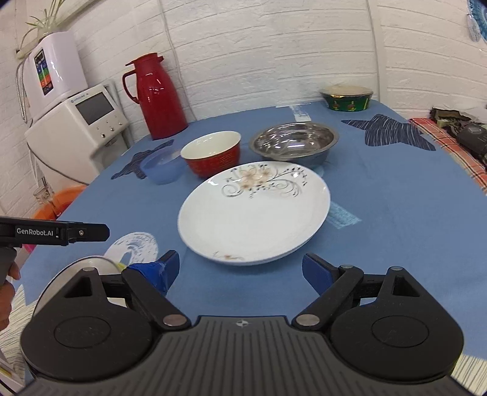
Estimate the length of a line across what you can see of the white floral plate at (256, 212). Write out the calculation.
Physical size ≈ 17.2 cm
Edge pixels: (179, 233), (329, 193)
Size in the image = √((329 − 179)² + (233 − 193)²) = 155 px
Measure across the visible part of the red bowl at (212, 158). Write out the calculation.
Physical size ≈ 9.1 cm
Edge pixels: (188, 164), (239, 141)
Size in the image = √((239 − 188)² + (164 − 141)²) = 56 px
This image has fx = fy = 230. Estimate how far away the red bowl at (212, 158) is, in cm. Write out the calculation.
Distance = focal length × physical size / size in the image = 230 × 9.1 / 56 = 37.4 cm
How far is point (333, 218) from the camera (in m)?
0.254
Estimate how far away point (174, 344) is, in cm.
4.5
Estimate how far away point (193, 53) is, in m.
0.640
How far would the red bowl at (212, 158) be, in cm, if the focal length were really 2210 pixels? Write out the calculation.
Distance = focal length × physical size / size in the image = 2210 × 9.1 / 56 = 359.1 cm
